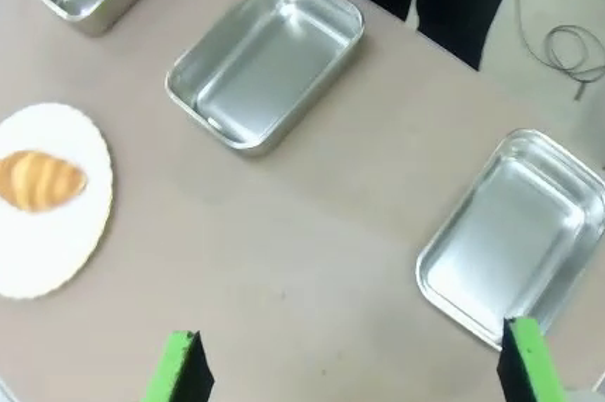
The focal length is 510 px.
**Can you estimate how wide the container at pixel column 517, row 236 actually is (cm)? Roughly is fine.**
13 centimeters

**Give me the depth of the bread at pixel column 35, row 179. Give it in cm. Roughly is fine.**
47 centimeters

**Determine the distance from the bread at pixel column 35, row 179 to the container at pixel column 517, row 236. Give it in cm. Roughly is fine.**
50 centimeters

